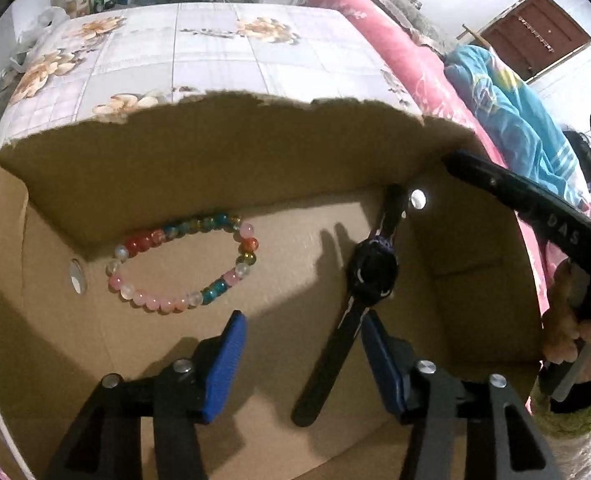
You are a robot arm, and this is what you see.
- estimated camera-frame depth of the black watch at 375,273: 18.9 centimeters.
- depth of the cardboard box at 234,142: 10.4 centimeters.
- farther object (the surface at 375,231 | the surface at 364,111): The surface at 375,231.
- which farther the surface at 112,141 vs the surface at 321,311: The surface at 321,311.
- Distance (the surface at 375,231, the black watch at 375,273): 5.0 centimeters.
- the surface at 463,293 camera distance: 20.5 centimeters.
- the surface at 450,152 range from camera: 18.8 centimeters.
